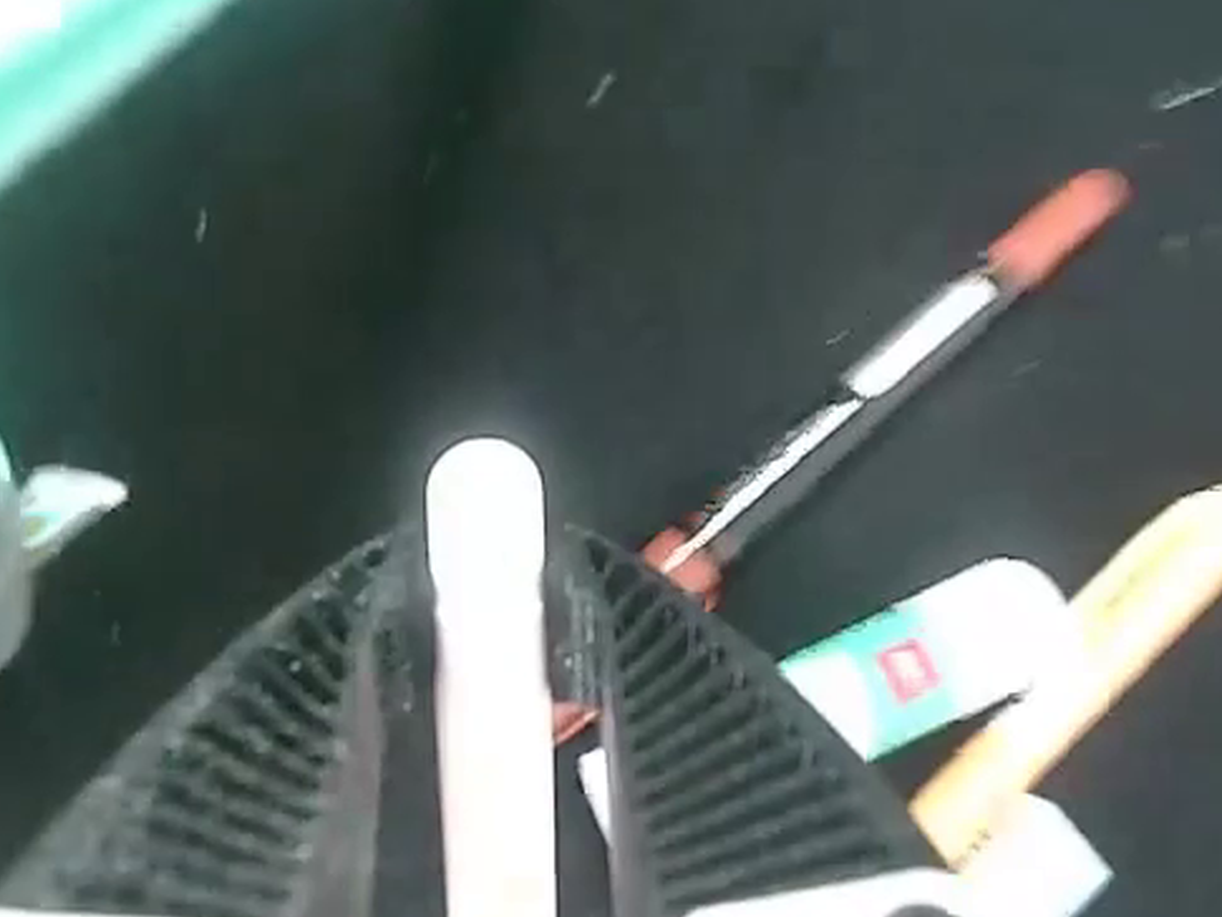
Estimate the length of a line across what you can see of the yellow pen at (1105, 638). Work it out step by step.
Actual size ≈ 1.7 cm
Edges: (1071, 606), (1143, 674)
Apparent size = √((1143 − 1071)² + (674 − 606)²) = 99 px
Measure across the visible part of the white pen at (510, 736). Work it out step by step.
Actual size ≈ 1.3 cm
Edges: (437, 736), (553, 736)
Apparent size = 553 − 437 = 116 px
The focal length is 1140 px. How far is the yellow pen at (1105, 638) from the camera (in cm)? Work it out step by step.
Distance = focal length × actual size / apparent size = 1140 × 1.7 / 99 = 19.6 cm
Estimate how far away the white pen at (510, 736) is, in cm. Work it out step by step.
Distance = focal length × actual size / apparent size = 1140 × 1.3 / 116 = 12.8 cm
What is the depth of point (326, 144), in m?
0.191
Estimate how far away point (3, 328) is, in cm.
18.0
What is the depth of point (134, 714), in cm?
17.9
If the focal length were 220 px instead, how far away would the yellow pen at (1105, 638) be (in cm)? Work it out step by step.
Distance = focal length × actual size / apparent size = 220 × 1.7 / 99 = 3.8 cm
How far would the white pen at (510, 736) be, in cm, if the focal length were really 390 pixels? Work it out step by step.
Distance = focal length × actual size / apparent size = 390 × 1.3 / 116 = 4.4 cm
